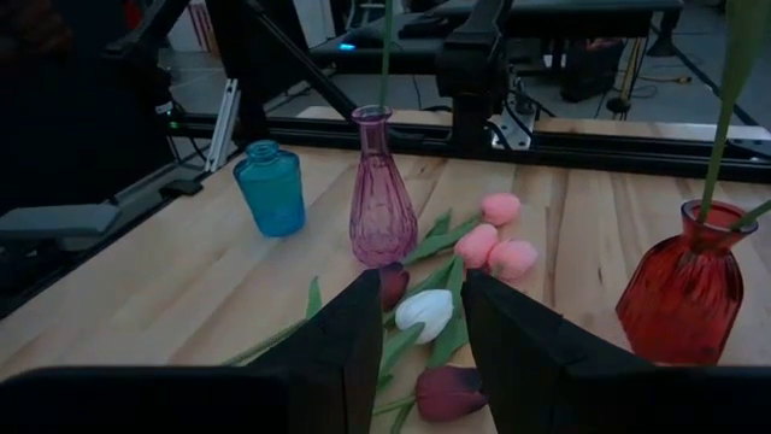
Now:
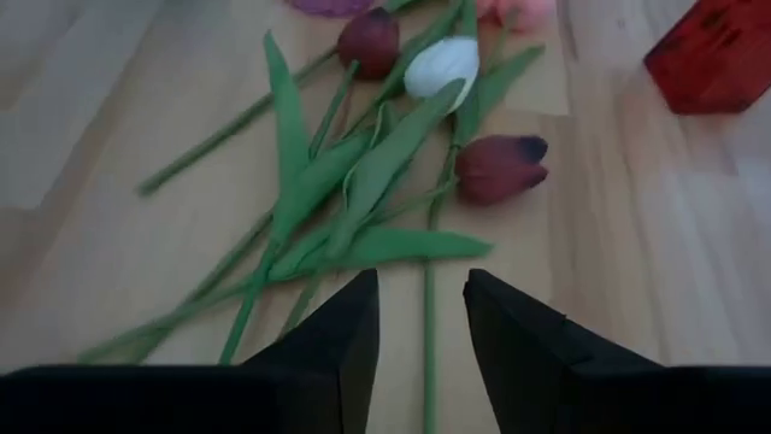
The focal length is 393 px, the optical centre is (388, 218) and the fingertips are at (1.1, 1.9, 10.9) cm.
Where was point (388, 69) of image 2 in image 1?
[393, 304]
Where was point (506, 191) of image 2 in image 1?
[447, 412]
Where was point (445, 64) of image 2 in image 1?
[420, 308]
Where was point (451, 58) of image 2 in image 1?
[425, 304]
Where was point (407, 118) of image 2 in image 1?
[383, 344]
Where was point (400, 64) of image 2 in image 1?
[399, 303]
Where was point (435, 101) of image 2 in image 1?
[404, 335]
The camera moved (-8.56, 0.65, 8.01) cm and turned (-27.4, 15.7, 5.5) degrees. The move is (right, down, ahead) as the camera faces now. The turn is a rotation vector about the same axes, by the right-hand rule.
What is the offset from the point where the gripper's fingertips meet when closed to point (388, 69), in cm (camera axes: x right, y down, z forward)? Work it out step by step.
Match in image 1: (393, 304)
Lens distortion: small
Corrected for the turn = (393, 304) rotated by (27.4, -15.7, -5.5) degrees = (280, 116)
Parallax in x = 280 - 388 = -108 px
Pixels from centre = 280 - 388 = -108 px
Depth = (focal length * move right - pixels from centre * move ahead) / parallax = (393 * (-8.56) - (-108) * 8.01) / (-108) = (-3364.08 - (-865.08)) / (-108) = -2499 / (-108) = 23.1 cm
Right of the camera = (x - centre x) * depth / focal length = (388 - 388) * 23.1 / 393 = 0.0 cm
Down from the camera = (y - centre y) * depth / focal length = (69 - 218) * 23.1 / 393 = -8.8 cm
Offset = (right, down, depth) - fingertips = (0.0, -8.8, 23.1) - (1.1, 1.9, 10.9) = (-1.1, -10.7, 12.2) cm
Would closing now pinch that exact spot? no
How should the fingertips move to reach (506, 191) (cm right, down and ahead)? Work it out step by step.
Match in image 1: (447, 412)
Lens distortion: small
Corrected for the turn = (447, 412) rotated by (27.4, -15.7, -5.5) degrees = (344, 208)
Parallax in x = 344 - 506 = -162 px
Pixels from centre = 344 - 388 = -44 px
Depth = (focal length * move right - pixels from centre * move ahead) / parallax = (393 * (-8.56) - (-44) * 8.01) / (-162) = (-3364.08 - (-352.44)) / (-162) = -3011.64 / (-162) = 18.6 cm
Right of the camera = (x - centre x) * depth / focal length = (506 - 388) * 18.6 / 393 = 5.6 cm
Down from the camera = (y - centre y) * depth / focal length = (191 - 218) * 18.6 / 393 = -1.3 cm
Offset = (right, down, depth) - fingertips = (5.6, -1.3, 18.6) - (1.1, 1.9, 10.9) = (4.5, -3.2, 7.7) cm
Would closing now pinch that exact spot? no
